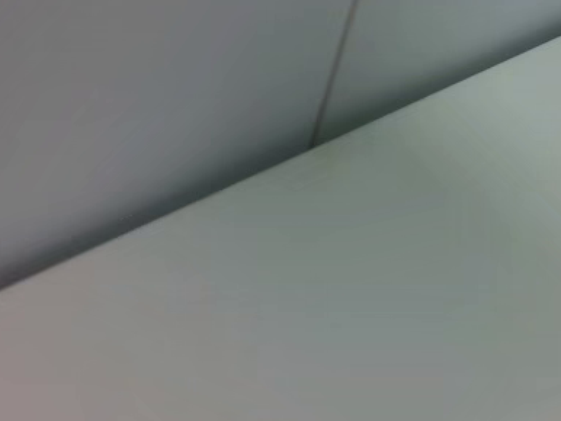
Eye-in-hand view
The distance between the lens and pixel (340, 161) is 50.4 centimetres.
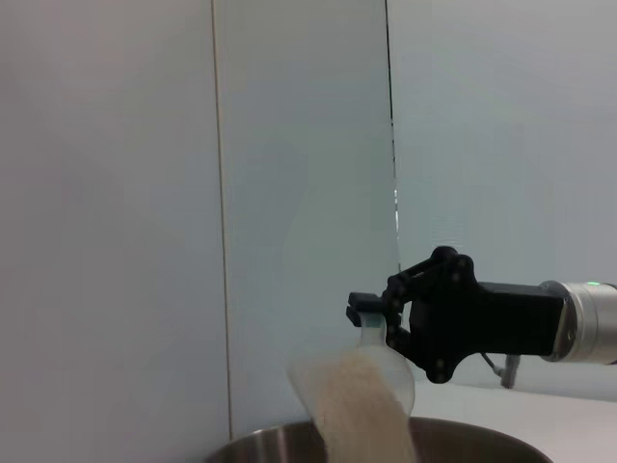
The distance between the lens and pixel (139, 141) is 62.3 centimetres.
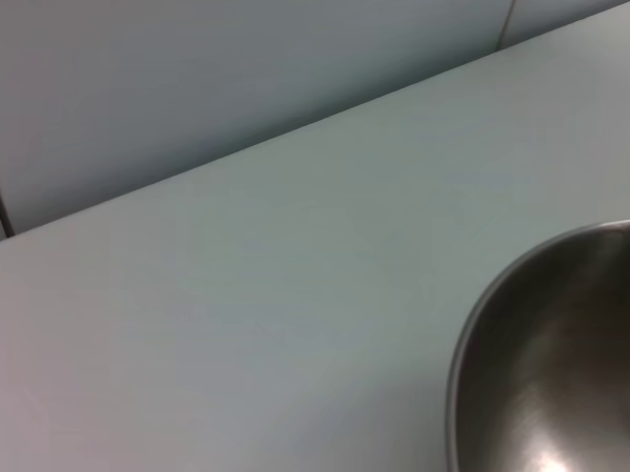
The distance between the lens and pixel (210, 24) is 33.5 centimetres.
